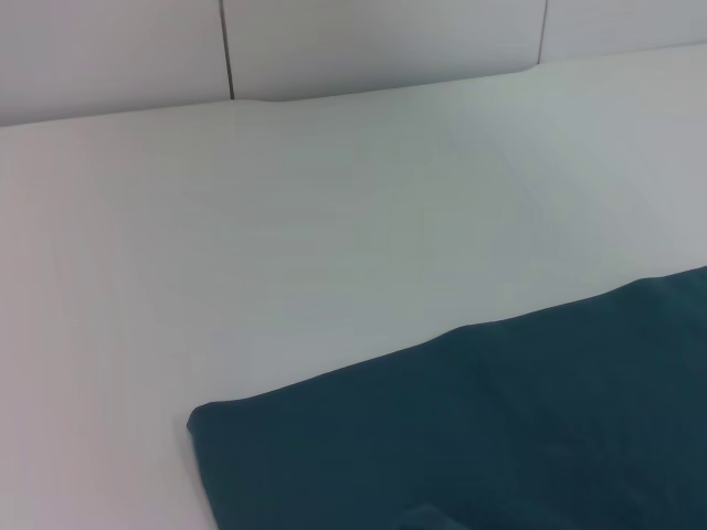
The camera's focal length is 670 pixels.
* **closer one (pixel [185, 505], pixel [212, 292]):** pixel [185, 505]
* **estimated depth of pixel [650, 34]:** 887 millimetres
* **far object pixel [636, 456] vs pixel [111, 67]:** pixel [111, 67]
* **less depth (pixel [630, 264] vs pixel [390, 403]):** pixel [390, 403]
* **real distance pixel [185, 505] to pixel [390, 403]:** 123 millimetres
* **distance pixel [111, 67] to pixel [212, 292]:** 389 millimetres
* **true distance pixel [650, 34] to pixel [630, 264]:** 531 millimetres
